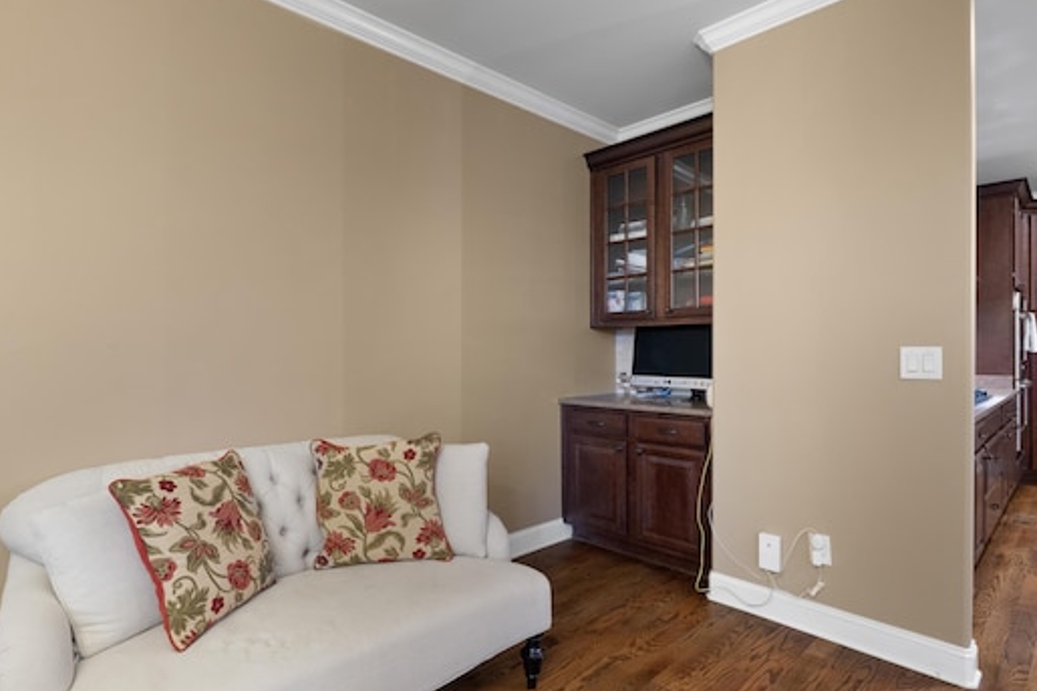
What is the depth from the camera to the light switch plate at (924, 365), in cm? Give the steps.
Edges: (899, 363), (943, 363)
Actual span across the line of sight ~ 16.1 cm
Span in the image = 943 - 899 = 44 px
Focal length ~ 570 px
Distance from the camera = focal length * actual span / span in the image = 570 * 16.1 / 44 = 208.6 cm
